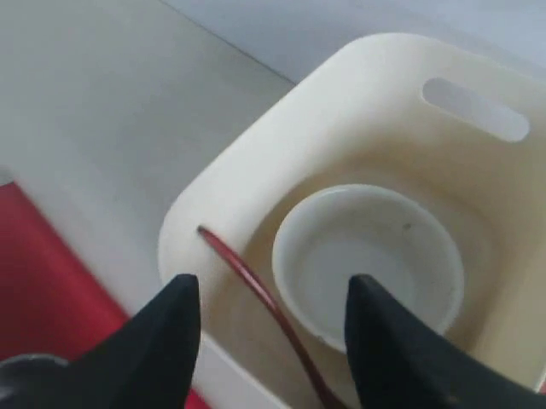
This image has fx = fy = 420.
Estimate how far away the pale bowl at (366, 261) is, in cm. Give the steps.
Real size ≈ 13.5 cm
Opposite edges: (274, 281), (456, 247)
Apparent size = √((456 − 274)² + (281 − 247)²) = 185 px
Depth = focal length × real size / apparent size = 420 × 13.5 / 185 = 30.6 cm
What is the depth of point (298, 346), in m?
0.279
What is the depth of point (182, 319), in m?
0.097
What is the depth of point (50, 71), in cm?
48.7
